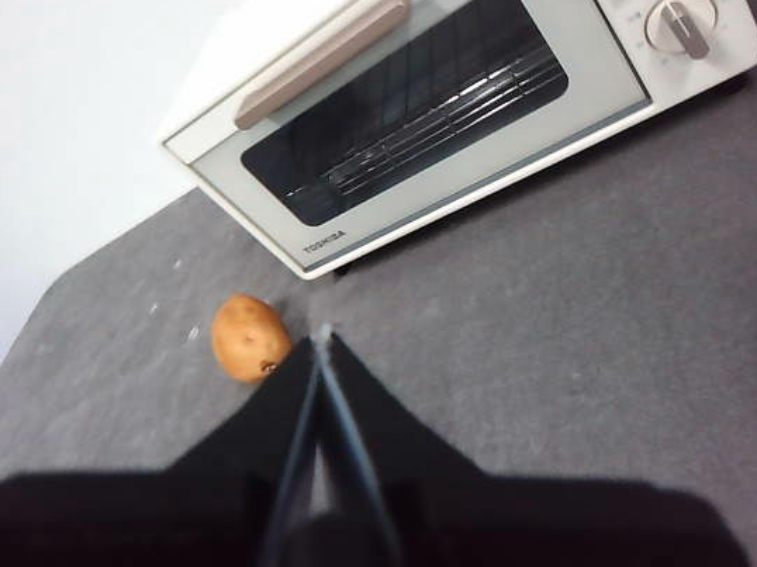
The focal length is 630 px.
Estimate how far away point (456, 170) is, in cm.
45.5
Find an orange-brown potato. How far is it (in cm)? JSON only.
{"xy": [251, 336], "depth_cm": 51.0}
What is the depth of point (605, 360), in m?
0.345
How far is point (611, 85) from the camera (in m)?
0.397
